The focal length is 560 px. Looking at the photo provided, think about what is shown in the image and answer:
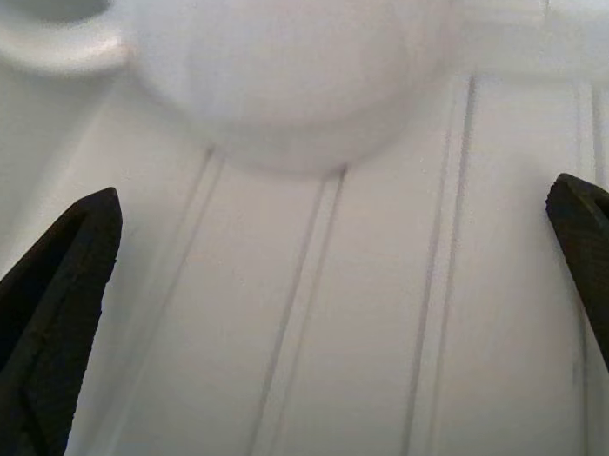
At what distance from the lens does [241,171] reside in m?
0.147

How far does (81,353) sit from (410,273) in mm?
72

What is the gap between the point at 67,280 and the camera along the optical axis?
0.089 m

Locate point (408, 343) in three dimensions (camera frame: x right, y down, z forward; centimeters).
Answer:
(2.2, 2.5, 11.9)

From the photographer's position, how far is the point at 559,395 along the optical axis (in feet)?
0.363

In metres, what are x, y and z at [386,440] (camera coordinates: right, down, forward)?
(0.016, 0.042, 0.109)

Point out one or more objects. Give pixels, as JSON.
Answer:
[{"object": "cup", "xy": [289, 32]}, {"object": "loop handle", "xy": [26, 13]}]

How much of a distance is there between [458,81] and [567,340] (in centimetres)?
7.8

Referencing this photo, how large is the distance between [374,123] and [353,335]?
5.4cm

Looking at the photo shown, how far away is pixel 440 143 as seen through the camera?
0.482 feet

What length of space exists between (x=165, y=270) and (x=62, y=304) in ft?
0.160

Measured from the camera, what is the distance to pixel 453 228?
133mm

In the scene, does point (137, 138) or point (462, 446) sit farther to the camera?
point (137, 138)

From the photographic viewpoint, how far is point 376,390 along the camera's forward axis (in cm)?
11.4

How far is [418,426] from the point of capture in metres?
0.110

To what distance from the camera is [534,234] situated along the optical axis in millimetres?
131
